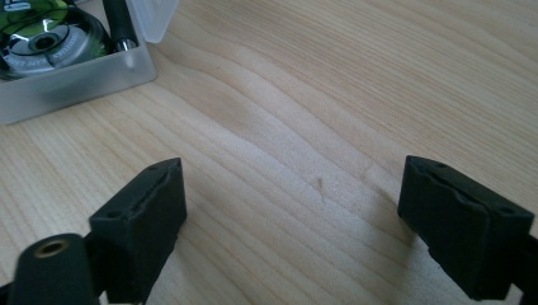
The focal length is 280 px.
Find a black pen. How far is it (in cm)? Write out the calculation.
Pixel: (119, 40)
Opposite edges: (109, 26), (130, 21)
Apparent span = √((130 - 109)² + (26 - 21)²) = 22 px
True span ≈ 1.0 cm
Distance = focal length × true span / apparent span = 280 × 1.0 / 22 = 12.7 cm
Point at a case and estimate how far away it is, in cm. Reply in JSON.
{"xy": [42, 93], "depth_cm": 12.0}
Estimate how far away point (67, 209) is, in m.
0.104
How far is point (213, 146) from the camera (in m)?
0.118
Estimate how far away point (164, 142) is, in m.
0.119
